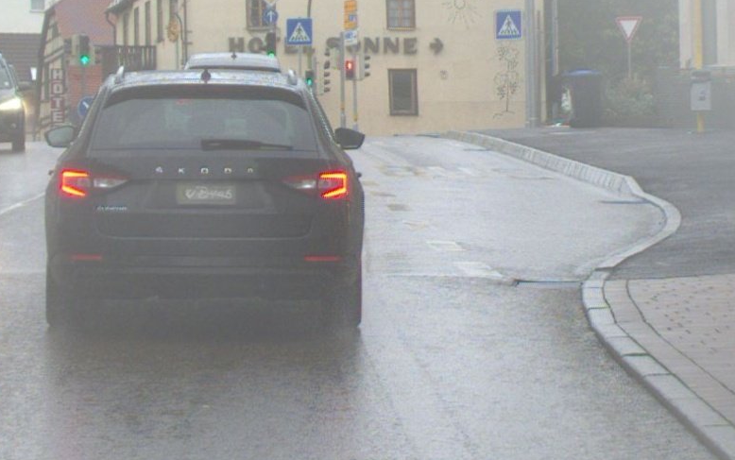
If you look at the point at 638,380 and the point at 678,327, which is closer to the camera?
the point at 638,380

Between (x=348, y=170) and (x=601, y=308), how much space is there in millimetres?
3842

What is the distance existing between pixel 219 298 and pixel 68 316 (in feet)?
4.01

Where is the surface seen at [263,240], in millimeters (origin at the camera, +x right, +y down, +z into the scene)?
(-551, 55, 17039)

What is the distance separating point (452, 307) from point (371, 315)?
244 centimetres

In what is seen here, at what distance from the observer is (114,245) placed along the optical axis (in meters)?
17.1

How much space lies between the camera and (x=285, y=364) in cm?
1695

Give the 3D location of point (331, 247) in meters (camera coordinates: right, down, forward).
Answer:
(-0.19, 0.09, 17.11)

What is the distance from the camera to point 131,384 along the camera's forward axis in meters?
17.2

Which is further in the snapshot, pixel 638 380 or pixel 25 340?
pixel 25 340

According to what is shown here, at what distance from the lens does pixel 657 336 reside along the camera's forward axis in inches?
685

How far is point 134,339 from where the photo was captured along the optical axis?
17.2 m

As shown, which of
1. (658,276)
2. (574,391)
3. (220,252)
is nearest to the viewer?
(574,391)

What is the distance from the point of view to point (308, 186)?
17090 millimetres

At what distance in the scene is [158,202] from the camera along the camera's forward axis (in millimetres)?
16995

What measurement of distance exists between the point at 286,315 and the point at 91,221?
3.74 feet

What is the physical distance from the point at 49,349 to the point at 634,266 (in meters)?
7.95

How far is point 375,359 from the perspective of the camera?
16237 mm

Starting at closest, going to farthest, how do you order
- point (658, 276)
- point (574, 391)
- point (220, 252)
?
point (574, 391)
point (220, 252)
point (658, 276)

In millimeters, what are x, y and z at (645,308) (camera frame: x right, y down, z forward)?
(1683, 467, 19592)

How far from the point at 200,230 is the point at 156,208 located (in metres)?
0.26

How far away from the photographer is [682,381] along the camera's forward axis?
1530 cm

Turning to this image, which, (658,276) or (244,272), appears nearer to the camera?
(244,272)
